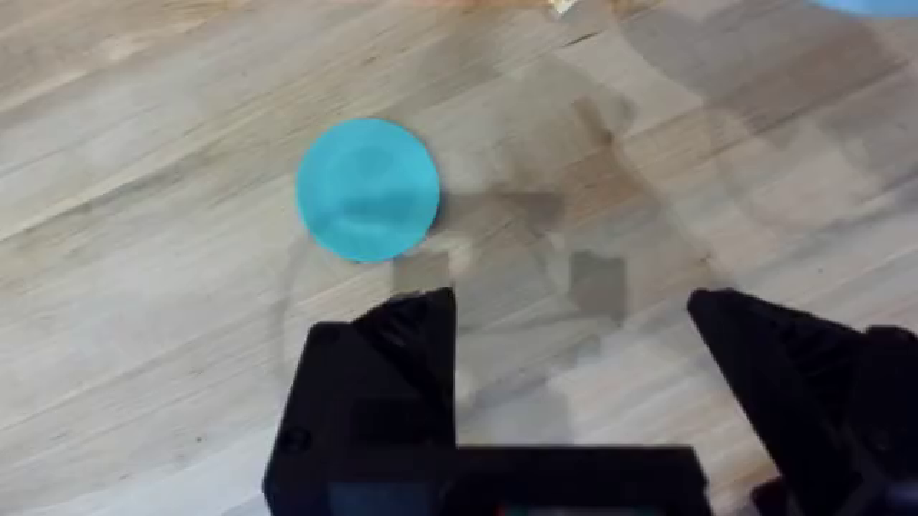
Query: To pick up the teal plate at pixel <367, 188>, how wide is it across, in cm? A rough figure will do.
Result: The teal plate at pixel <367, 188>: about 12 centimeters.
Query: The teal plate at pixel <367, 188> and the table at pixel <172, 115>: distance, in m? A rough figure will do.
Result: Around 0.17 meters, point to point.
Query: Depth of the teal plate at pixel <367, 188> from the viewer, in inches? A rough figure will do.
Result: It's 17 inches away.
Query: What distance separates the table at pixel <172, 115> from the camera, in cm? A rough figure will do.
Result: Maybe 42 centimeters.
